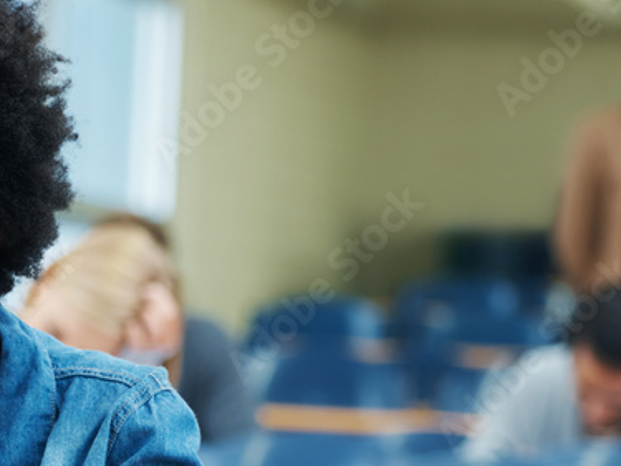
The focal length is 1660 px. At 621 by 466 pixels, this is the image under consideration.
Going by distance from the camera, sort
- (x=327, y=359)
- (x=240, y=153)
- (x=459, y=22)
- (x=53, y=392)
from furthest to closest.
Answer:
1. (x=459, y=22)
2. (x=240, y=153)
3. (x=327, y=359)
4. (x=53, y=392)

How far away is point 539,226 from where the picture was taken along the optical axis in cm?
1371

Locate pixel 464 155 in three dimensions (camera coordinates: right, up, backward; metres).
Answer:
(1.26, 0.64, -13.97)

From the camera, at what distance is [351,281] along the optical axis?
1347 cm

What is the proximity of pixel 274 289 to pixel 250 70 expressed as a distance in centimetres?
159

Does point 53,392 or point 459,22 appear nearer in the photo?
point 53,392

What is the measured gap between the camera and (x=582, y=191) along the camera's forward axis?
5072mm

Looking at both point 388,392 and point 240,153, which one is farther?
point 240,153

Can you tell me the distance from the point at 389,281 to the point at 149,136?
4491 mm

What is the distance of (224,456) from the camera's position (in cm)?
338

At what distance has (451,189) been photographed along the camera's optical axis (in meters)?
14.0

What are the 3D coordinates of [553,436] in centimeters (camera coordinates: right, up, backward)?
(60, -51, -419)

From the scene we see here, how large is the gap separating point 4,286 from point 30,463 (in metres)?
0.19

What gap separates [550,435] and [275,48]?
7.69 metres

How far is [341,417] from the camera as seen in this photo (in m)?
6.24

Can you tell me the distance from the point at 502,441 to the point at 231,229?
665 cm

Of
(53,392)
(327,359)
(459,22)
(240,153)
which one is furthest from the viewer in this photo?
(459,22)

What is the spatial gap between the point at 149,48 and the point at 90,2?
0.75 meters

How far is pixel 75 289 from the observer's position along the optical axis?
9.18ft

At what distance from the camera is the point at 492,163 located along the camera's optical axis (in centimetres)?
1390

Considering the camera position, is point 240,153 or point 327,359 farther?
point 240,153

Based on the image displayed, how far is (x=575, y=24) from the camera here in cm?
1387

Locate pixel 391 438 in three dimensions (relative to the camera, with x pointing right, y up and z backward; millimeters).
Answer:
(215, -545, -4427)
